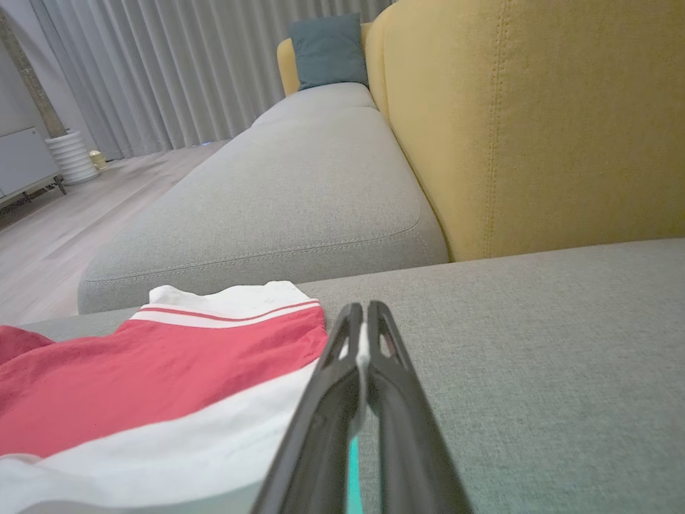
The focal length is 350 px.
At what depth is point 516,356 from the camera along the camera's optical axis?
194mm

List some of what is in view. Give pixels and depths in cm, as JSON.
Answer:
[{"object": "teal cushion", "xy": [327, 50], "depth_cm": 234.6}, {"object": "yellow backrest", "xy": [566, 128], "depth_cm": 33.8}]

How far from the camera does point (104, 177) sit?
2.999 metres

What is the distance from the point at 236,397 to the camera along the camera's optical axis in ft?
0.601

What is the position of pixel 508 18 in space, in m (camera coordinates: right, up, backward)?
(0.148, 0.212, -0.317)

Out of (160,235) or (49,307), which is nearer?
(160,235)

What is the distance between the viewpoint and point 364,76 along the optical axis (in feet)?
7.851

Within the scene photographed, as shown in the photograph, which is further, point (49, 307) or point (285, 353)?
point (49, 307)

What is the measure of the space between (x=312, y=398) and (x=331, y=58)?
2.627 metres

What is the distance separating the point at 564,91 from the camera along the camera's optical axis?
0.324 metres

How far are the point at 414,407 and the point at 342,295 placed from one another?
22.5 centimetres

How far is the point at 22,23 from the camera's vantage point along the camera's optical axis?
2978 millimetres

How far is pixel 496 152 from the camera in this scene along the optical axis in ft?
1.225

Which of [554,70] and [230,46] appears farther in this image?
[230,46]

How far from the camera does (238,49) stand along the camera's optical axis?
3.213 m

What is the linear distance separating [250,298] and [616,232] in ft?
1.326

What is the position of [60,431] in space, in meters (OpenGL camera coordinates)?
(-0.156, -0.096, -0.190)

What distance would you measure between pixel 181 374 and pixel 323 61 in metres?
2.521
